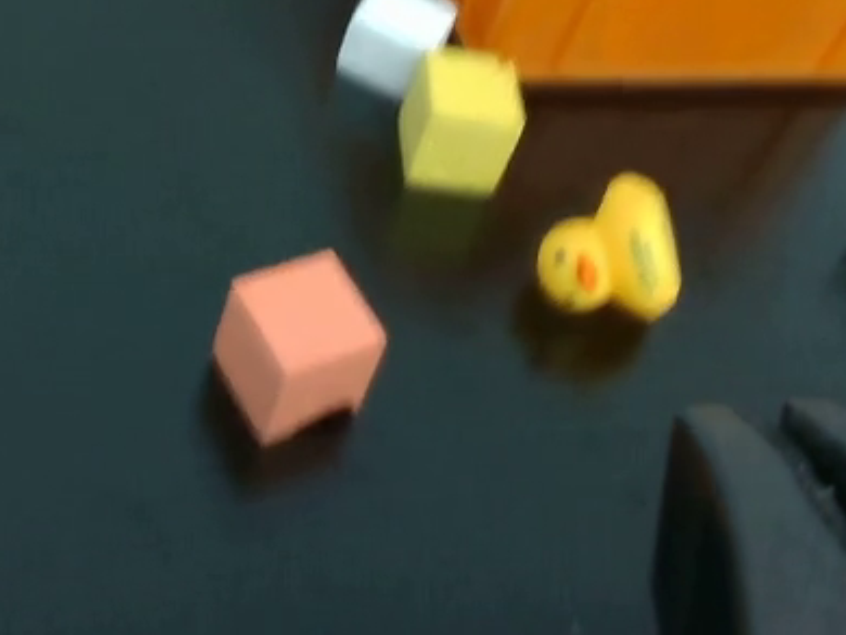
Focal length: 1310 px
> How far does the orange block near (300, 337) lie from the point of view of this shot (centimeters)? Answer in JSON.
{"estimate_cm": 40.8}
> i wonder if the orange block near (300, 337) is wider than 10 centimeters
Answer in JSON.
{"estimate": false}
